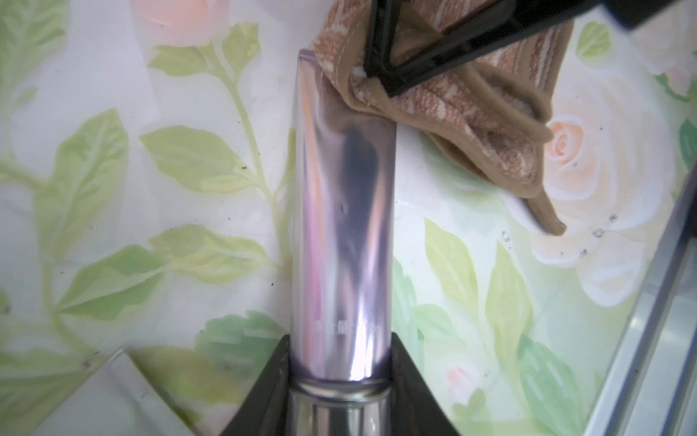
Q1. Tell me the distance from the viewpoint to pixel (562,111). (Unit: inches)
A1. Roughly 5.7 inches

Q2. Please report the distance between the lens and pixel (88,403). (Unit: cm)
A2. Roughly 8.5 centimetres

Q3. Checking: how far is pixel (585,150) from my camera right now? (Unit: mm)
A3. Roughly 144 millimetres

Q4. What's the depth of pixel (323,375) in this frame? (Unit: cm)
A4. Roughly 7.3 centimetres

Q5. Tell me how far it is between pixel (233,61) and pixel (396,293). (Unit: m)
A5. Roughly 0.127 metres

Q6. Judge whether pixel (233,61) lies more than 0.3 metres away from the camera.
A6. Nope

